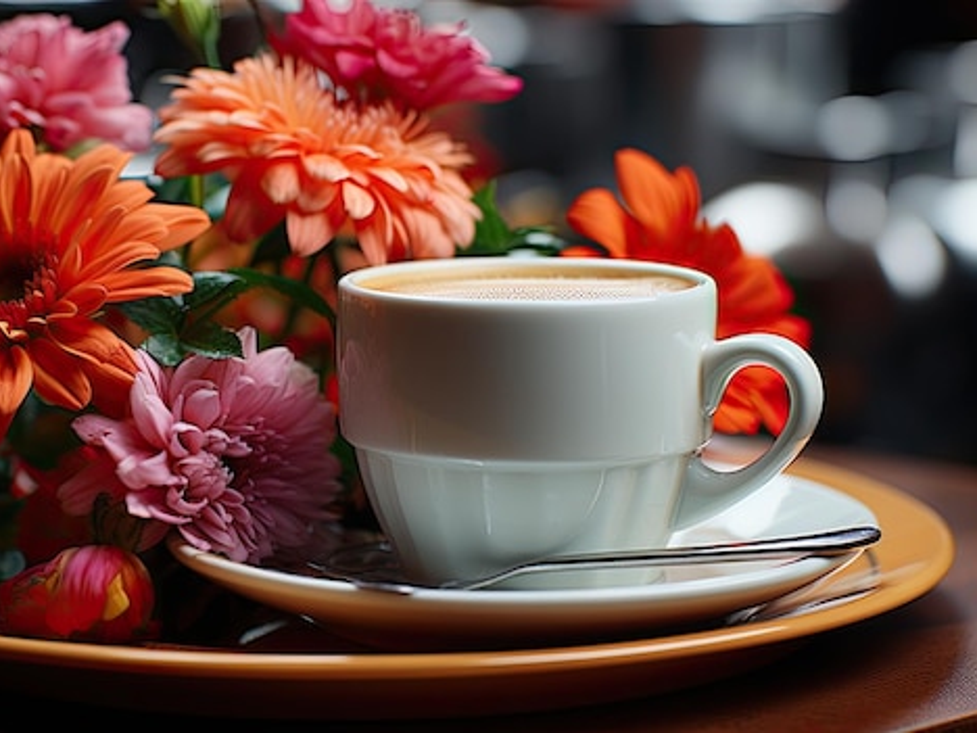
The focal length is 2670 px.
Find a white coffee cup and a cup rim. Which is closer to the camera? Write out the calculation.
White coffee cup: at (545, 408), depth: about 58.5 cm
Cup rim: at (506, 259), depth: about 65.0 cm
Compare the depths: 58.5 < 65.0
Answer: white coffee cup
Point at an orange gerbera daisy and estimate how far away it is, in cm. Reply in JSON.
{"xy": [11, 293], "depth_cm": 62.1}
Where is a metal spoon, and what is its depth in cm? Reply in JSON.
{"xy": [612, 560], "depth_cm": 59.1}
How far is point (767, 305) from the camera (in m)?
0.661
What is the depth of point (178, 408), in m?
0.608
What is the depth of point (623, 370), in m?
0.588
